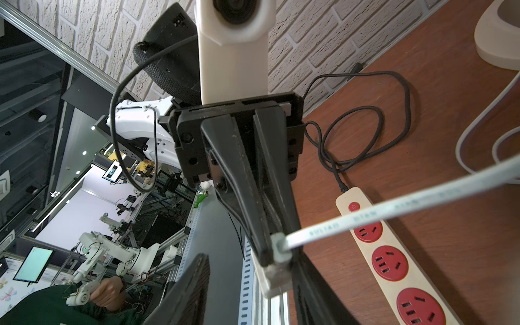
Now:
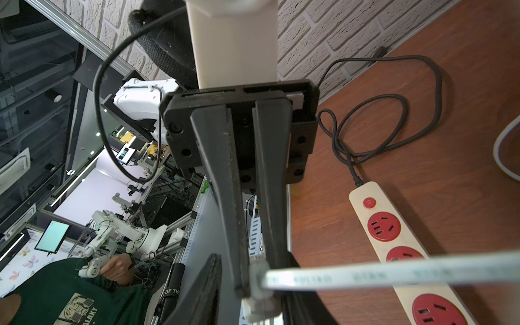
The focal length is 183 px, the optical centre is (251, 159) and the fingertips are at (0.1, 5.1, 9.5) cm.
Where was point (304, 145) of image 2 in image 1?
[295, 147]
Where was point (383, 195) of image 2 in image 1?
[366, 199]
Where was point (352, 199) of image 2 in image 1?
[339, 204]
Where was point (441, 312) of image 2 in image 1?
[421, 304]
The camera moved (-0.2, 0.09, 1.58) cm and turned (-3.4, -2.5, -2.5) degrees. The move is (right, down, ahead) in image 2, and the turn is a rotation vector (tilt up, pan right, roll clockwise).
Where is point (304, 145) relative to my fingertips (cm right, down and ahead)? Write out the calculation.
In image 1: (295, 147)
Lens distortion: small
Corrected for the turn = (295, 147) rotated by (3.4, 2.5, 2.5) degrees = (305, 138)
Disparity in y = 138 - 145 = -7 px, too small to triangulate
Estimated depth ~ 14.1 cm
Right of the camera = (x - centre x) * depth / focal length = (304 - 251) * 14.1 / 183 = 4.1 cm
Down from the camera = (y - centre y) * depth / focal length = (145 - 159) * 14.1 / 183 = -1.1 cm
From the fingertips = (right, down, depth) - fingertips = (4.1, -1.1, 14.1) - (0.1, 5.1, 9.5) = (4.0, -6.2, 4.6) cm
If I closed now, would that point be between the fingertips? no
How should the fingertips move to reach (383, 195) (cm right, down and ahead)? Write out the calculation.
In image 1: (366, 199)
Lens distortion: small
Corrected for the turn = (366, 199) rotated by (3.4, 2.5, 2.5) degrees = (374, 194)
Disparity in x = 374 - 383 = -9 px, too small to triangulate
Estimated depth ~ 25.6 cm
Right of the camera ~ 18.7 cm
Down from the camera ~ 4.7 cm
From the fingertips = (right, down, depth) - fingertips = (18.7, 4.7, 25.6) - (0.1, 5.1, 9.5) = (18.6, -0.4, 16.1) cm
If I closed now, would that point be between the fingertips? no
